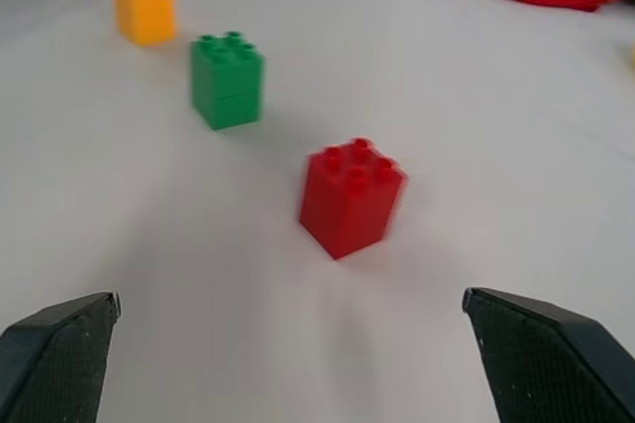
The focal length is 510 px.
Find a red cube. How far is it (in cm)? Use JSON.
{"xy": [354, 184], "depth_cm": 20.3}
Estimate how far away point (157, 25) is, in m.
0.35
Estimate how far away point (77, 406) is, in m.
0.08
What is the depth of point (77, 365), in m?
0.08
